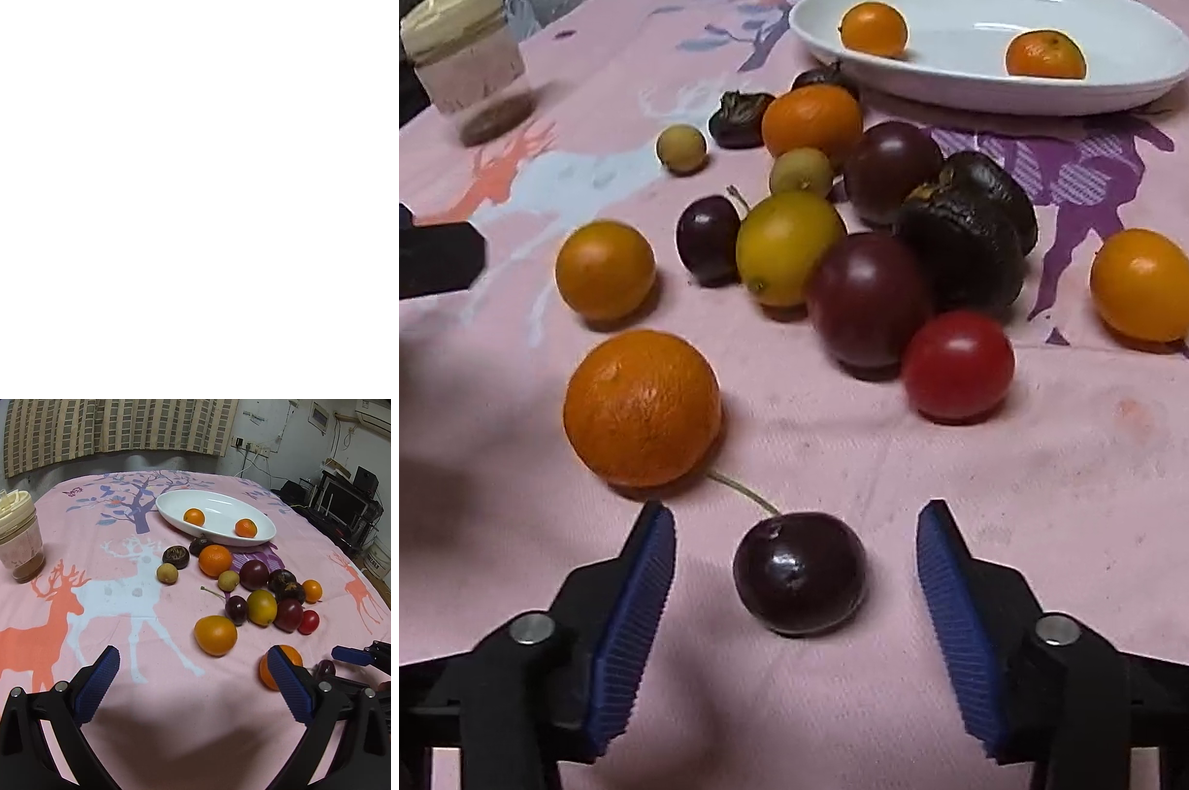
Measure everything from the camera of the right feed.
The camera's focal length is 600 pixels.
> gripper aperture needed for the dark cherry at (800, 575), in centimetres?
Approximately 3.0cm
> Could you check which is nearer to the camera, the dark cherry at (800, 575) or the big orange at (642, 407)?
The dark cherry
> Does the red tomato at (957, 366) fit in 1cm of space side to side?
No
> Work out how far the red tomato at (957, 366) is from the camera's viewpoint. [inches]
Approximately 5.9in
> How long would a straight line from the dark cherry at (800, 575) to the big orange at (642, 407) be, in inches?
Approximately 2.3in
